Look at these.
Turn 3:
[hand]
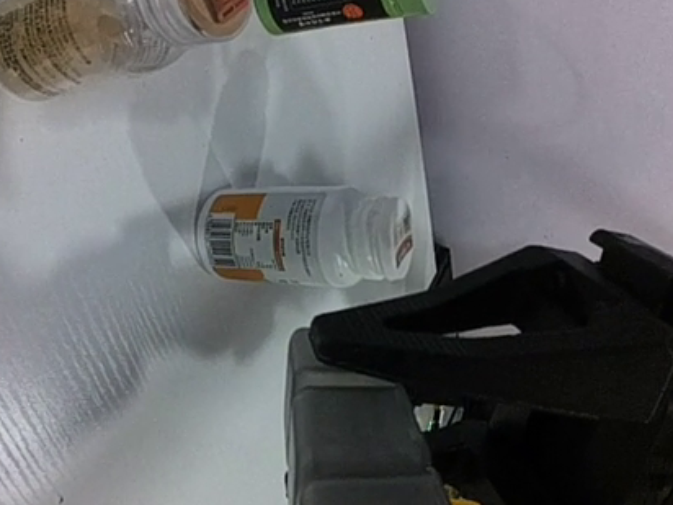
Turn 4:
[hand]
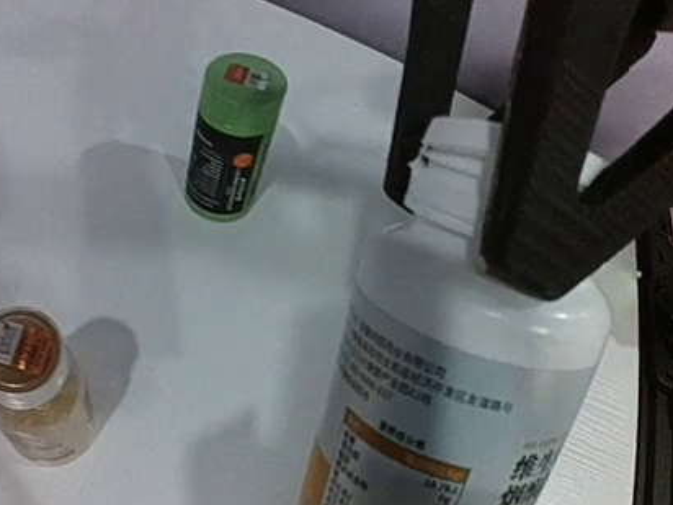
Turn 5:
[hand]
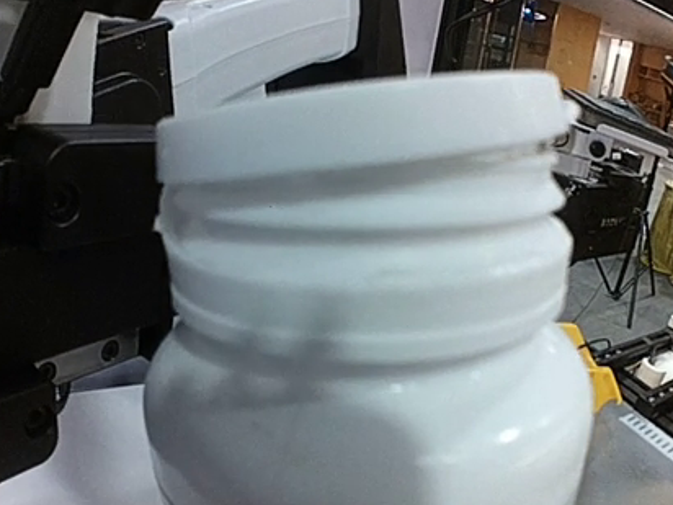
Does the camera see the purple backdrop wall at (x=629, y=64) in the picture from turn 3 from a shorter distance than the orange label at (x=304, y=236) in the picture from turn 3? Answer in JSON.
{"value": false}

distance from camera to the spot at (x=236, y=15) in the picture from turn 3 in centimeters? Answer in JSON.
{"value_cm": 15.7}

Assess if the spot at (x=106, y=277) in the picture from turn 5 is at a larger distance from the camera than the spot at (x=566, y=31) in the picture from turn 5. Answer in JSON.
{"value": false}

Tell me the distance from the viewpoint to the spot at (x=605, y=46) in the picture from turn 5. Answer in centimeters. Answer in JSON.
{"value_cm": 413.0}

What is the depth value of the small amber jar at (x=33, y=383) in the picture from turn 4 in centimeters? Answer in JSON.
{"value_cm": 19.0}

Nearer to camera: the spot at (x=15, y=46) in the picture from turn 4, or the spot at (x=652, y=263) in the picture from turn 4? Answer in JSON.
{"value": "spot at (x=15, y=46) in the picture from turn 4"}

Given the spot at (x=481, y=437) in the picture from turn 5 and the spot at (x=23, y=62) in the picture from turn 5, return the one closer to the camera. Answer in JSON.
{"value": "spot at (x=481, y=437) in the picture from turn 5"}

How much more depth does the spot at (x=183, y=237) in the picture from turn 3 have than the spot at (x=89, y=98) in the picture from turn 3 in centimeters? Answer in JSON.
{"value_cm": 6.3}

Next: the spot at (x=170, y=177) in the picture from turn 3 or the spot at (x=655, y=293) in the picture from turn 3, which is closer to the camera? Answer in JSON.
{"value": "spot at (x=655, y=293) in the picture from turn 3"}

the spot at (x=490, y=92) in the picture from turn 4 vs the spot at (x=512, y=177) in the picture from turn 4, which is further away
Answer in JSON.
{"value": "spot at (x=490, y=92) in the picture from turn 4"}

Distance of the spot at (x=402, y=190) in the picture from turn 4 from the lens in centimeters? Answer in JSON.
{"value_cm": 11.4}

